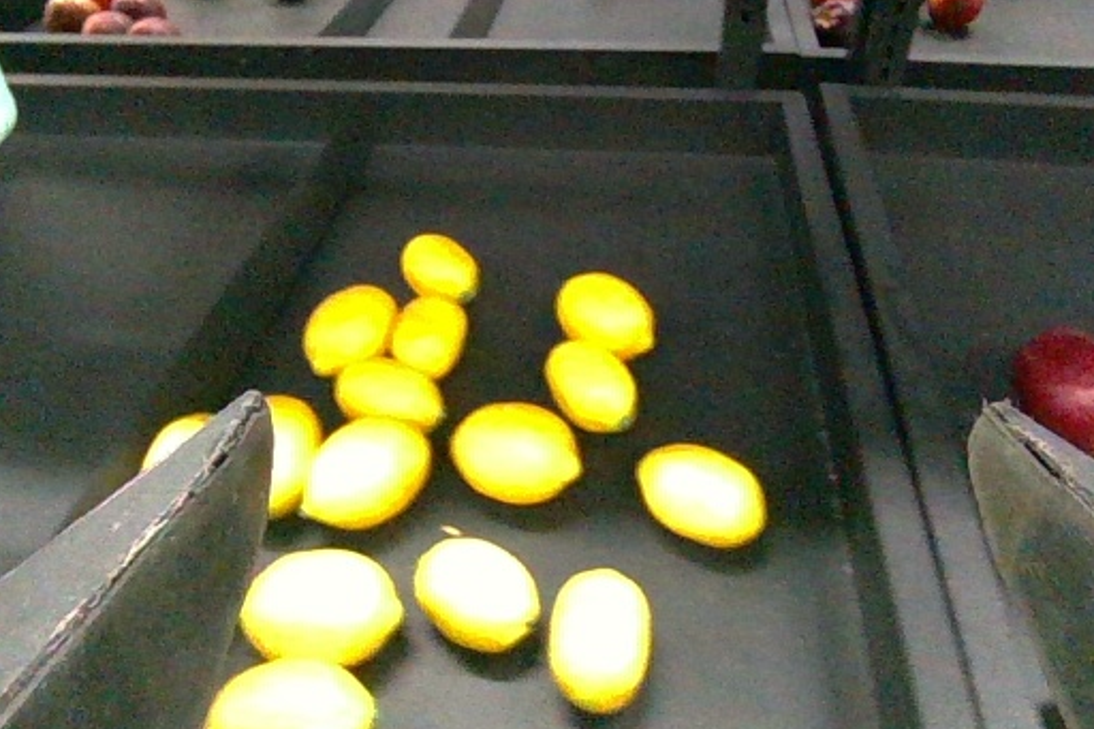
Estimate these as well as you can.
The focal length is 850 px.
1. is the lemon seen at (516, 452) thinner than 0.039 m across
Nope
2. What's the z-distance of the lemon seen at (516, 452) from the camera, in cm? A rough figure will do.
57
